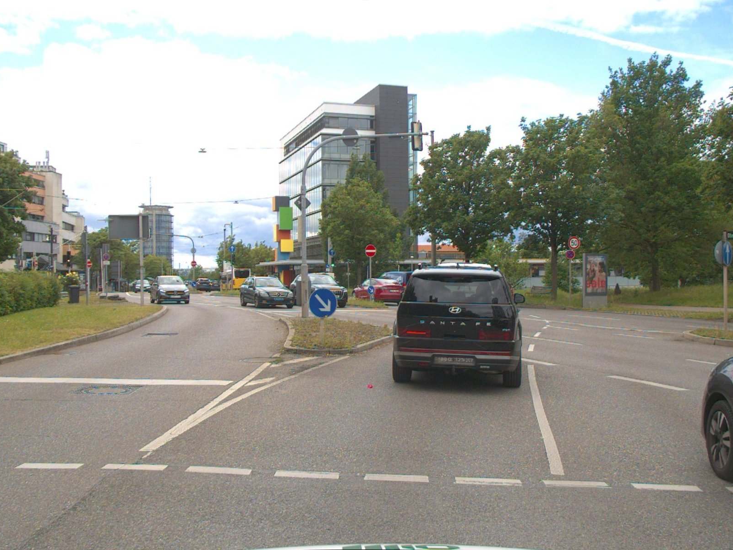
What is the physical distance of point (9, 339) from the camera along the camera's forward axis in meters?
17.1

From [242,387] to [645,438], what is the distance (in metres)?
5.63

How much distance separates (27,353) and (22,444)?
807 centimetres

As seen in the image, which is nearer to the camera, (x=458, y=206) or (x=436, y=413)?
(x=436, y=413)

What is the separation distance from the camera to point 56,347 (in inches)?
599

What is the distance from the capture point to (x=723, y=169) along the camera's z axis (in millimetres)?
25708

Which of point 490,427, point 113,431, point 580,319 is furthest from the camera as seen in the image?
point 580,319

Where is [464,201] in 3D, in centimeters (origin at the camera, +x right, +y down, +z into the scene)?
(567, -407, 4280)

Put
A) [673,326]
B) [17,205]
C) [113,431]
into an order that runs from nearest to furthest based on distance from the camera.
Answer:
[113,431] → [673,326] → [17,205]

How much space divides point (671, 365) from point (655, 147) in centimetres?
2901

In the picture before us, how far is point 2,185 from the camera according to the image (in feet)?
160

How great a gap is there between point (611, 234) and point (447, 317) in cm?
3789

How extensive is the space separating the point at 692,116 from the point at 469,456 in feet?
133

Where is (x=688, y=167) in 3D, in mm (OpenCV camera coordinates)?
(17295, -5521, 39762)

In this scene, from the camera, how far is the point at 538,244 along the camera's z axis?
39.6m

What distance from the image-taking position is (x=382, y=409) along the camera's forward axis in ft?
30.3

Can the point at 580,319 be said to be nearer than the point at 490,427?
No

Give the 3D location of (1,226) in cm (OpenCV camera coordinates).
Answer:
(-2384, -303, 4811)

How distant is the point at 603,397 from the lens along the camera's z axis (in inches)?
418

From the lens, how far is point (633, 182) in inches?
1651

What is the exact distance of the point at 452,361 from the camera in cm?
980

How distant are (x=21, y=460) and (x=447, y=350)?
17.5 feet

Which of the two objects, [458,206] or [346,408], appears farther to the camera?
[458,206]
